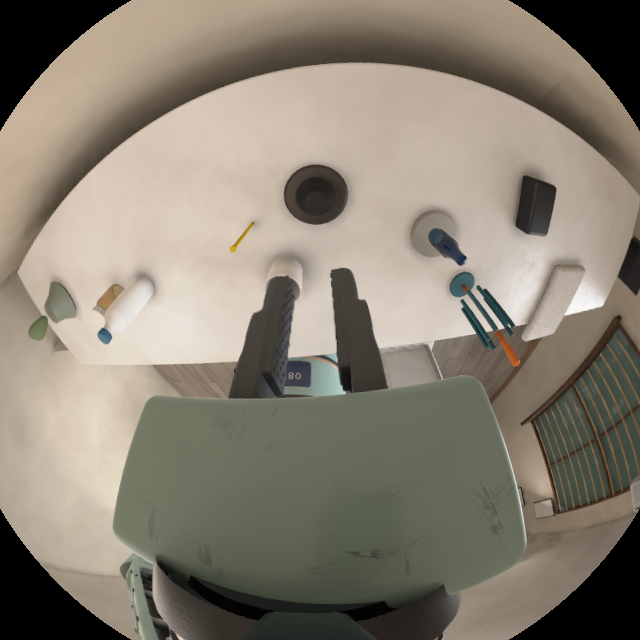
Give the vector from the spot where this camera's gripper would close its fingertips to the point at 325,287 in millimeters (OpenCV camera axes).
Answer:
(16, -38, 340)

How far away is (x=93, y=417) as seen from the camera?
3.885 feet

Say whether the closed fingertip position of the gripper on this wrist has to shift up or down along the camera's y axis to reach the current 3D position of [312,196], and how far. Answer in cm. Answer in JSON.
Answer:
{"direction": "up", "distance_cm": 14.8}

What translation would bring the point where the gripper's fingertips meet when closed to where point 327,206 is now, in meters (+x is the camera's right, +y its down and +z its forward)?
(0.016, -0.142, 0.180)

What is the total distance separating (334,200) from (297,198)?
0.058m

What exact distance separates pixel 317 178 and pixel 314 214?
0.196ft

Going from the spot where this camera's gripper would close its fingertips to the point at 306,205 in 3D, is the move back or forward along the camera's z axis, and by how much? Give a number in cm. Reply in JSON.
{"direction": "forward", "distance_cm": 17.0}

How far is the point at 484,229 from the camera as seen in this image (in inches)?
14.30

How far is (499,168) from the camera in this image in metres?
0.268

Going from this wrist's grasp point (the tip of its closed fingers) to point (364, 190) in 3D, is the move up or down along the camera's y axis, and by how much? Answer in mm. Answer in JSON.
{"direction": "up", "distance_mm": 190}

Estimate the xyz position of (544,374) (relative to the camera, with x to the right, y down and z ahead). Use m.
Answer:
(2.937, 0.713, 1.810)

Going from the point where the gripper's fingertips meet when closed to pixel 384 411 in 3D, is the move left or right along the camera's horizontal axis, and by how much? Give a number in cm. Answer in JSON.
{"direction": "right", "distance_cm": 1.6}

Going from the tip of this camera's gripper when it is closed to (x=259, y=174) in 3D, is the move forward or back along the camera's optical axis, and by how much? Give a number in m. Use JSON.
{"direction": "forward", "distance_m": 0.180}

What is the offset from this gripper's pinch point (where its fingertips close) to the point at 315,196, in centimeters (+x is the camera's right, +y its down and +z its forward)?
(-0.2, -14.8, 16.0)

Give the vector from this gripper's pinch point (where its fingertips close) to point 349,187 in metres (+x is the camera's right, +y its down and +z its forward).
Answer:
(0.054, -0.193, 0.200)

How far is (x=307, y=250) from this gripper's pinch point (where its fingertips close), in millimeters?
300

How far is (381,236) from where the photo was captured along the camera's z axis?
1.287 ft

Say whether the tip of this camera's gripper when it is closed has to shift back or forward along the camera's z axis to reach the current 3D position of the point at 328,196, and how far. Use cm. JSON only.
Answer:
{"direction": "forward", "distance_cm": 16.9}

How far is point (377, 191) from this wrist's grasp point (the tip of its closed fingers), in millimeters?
297

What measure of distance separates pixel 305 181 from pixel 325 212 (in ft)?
0.197
